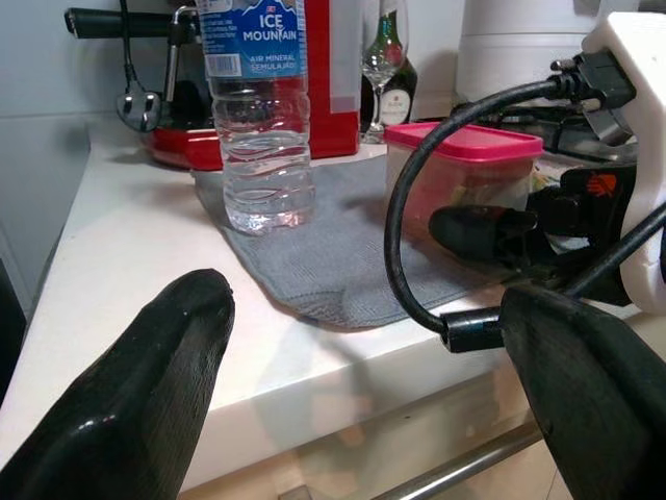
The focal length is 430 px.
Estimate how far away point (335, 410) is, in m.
0.168
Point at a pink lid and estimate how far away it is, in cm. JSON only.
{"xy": [477, 145], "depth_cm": 21.9}
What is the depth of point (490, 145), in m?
0.217
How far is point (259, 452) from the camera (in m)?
0.158
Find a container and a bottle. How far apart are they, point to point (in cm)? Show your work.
Container: pixel (482, 166), depth ≈ 21.7 cm
Bottle: pixel (255, 54), depth ≈ 22.9 cm
Gap across the image ≈ 13.4 cm
Depth gap = 22.9 - 21.7 = 1.2 cm
Total distance = √(gap across the image² + depth gap²) = √(13.4² + 1.2²) = 13.5 cm
